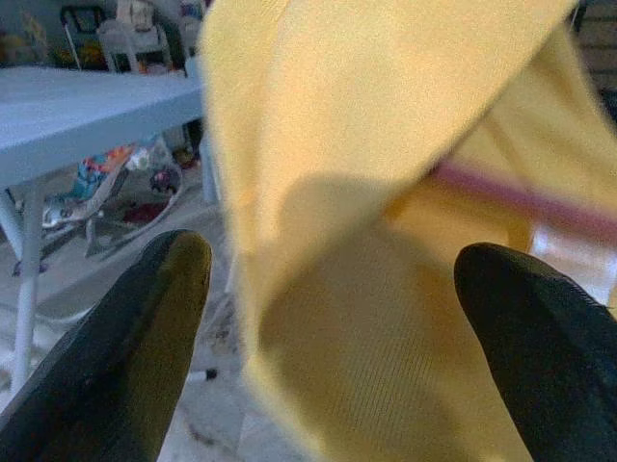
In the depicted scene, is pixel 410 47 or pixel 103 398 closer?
pixel 103 398

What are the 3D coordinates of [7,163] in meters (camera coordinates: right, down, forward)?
(-0.339, -0.076, 0.433)

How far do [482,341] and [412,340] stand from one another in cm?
1.7

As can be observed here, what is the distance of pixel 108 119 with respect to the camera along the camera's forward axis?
1.680 ft

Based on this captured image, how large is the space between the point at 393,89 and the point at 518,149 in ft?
0.225

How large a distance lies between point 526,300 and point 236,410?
3.076ft

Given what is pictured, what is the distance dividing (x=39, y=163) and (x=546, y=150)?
0.519 meters

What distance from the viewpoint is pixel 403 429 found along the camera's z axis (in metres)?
0.086

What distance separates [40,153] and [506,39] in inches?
20.42

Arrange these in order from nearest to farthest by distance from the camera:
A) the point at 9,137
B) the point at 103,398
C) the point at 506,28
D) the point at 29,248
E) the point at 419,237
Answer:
the point at 103,398 < the point at 506,28 < the point at 419,237 < the point at 9,137 < the point at 29,248

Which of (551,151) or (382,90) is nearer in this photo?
(382,90)

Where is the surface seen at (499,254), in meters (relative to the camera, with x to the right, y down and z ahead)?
(0.042, 0.005, 0.087)

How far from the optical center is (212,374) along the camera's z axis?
3.123 feet

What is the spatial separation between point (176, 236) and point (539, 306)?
0.077m

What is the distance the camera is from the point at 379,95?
0.310 ft

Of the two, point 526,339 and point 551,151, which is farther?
point 551,151

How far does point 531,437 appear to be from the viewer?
71 millimetres

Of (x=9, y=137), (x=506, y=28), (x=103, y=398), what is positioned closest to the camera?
(x=103, y=398)

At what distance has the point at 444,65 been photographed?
0.306 ft

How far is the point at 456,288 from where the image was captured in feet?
0.328

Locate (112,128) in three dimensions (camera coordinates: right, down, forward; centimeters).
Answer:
(-26.6, -13.8, 52.0)

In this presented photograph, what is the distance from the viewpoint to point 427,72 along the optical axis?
0.093 metres

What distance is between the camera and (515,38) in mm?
90
